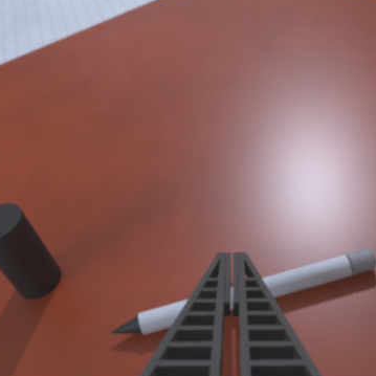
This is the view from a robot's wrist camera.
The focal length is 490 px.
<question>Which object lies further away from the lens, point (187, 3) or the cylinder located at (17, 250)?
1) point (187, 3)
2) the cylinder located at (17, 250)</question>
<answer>1</answer>
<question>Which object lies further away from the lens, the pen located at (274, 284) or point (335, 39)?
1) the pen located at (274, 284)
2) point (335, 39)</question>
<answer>2</answer>
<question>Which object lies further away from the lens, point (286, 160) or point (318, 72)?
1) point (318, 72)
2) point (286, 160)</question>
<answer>1</answer>
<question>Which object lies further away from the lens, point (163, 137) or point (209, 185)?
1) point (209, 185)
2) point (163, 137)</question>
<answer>2</answer>
